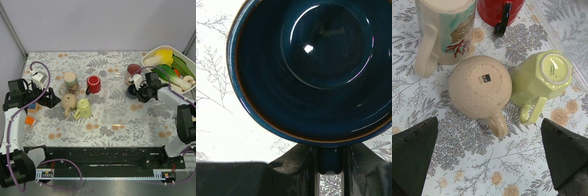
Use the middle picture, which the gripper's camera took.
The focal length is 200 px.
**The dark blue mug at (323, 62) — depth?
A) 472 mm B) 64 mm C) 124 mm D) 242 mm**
C

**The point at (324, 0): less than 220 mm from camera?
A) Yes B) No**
A

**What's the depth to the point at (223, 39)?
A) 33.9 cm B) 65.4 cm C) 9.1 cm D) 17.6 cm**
D

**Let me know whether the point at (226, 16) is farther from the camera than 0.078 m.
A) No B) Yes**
B

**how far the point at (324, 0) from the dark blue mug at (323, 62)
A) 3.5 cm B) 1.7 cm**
A

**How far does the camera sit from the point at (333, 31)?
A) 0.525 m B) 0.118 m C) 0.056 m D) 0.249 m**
B

